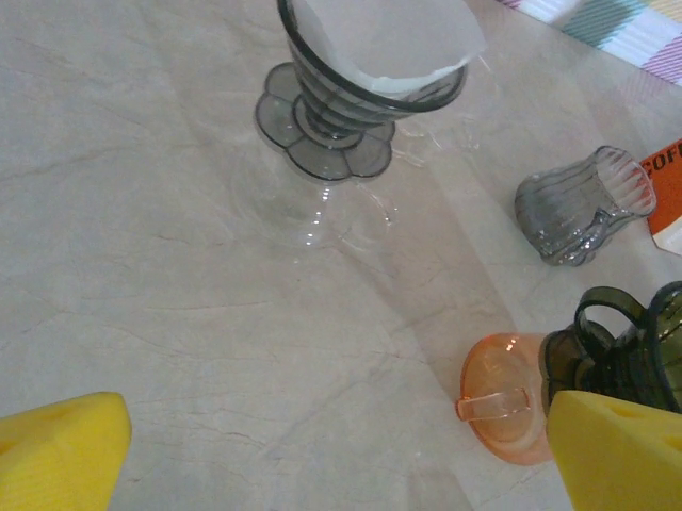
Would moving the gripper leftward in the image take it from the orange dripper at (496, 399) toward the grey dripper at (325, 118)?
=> yes
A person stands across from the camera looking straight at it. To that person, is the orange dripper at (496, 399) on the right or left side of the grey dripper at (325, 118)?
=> left
